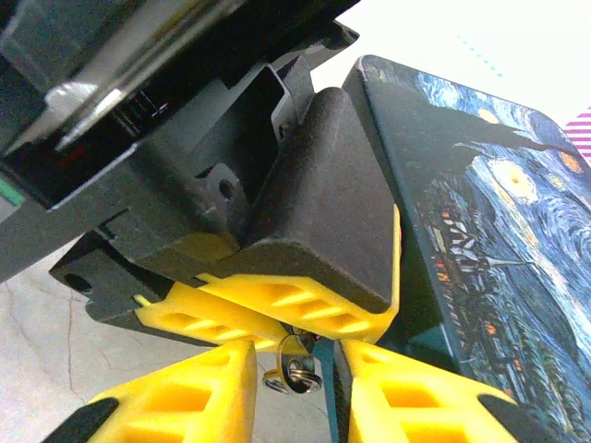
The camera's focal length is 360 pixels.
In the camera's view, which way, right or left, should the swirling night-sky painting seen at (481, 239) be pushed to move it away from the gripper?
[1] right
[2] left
1
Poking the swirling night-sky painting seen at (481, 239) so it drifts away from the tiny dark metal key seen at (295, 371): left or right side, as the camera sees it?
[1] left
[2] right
1
